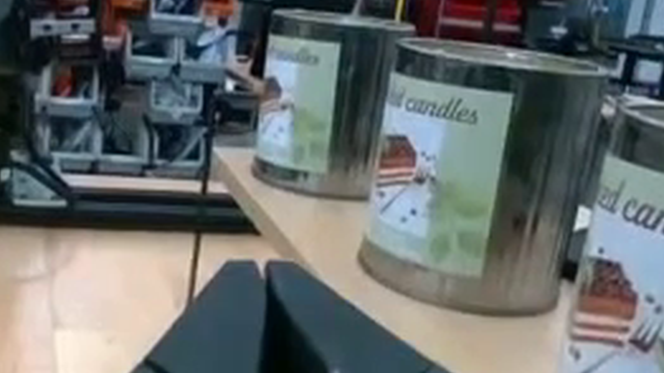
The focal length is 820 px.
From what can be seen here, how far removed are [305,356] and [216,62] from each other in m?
2.465

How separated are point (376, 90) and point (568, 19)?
358.6 centimetres

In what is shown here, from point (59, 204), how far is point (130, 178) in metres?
0.181

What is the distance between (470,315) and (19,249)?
1.584 ft

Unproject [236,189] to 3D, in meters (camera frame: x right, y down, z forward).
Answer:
(-0.052, 0.001, 0.441)

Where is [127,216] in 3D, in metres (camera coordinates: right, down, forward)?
(-0.195, 0.029, 0.771)

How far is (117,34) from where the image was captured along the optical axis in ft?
7.895

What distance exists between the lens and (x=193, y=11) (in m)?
2.513

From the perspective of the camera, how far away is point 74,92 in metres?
2.326

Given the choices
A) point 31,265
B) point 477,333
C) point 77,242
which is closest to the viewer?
point 477,333

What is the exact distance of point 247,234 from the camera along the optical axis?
0.815 metres

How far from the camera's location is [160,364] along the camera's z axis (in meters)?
0.074

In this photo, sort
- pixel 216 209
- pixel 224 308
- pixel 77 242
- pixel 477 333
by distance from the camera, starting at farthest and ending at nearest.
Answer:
pixel 216 209, pixel 77 242, pixel 477 333, pixel 224 308

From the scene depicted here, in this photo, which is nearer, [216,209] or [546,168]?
[546,168]

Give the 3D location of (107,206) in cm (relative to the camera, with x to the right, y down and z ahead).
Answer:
(-21.2, 2.0, 76.0)

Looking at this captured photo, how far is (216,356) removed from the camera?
77 mm

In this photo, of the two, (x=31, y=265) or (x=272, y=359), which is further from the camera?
(x=31, y=265)

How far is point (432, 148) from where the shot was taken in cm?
30.1

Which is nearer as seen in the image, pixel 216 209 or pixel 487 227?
pixel 487 227

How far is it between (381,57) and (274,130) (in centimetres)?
6.6

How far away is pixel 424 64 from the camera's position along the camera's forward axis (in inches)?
11.82

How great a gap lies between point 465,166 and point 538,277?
5.2 centimetres

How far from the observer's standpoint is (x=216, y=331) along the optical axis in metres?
0.083
